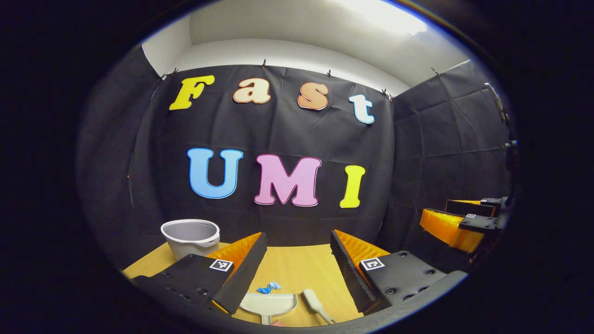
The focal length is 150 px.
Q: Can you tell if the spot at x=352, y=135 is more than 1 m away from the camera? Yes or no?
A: no
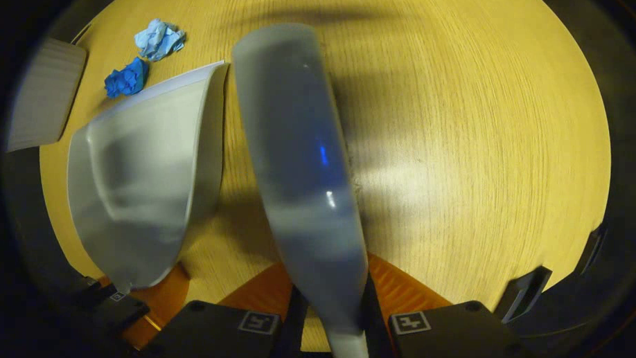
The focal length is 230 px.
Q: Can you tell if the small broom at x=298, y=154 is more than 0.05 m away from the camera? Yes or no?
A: yes
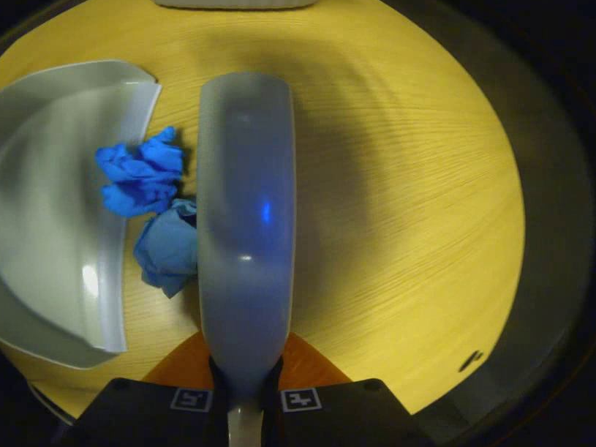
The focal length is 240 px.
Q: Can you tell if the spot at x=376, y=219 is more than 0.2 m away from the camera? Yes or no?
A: no
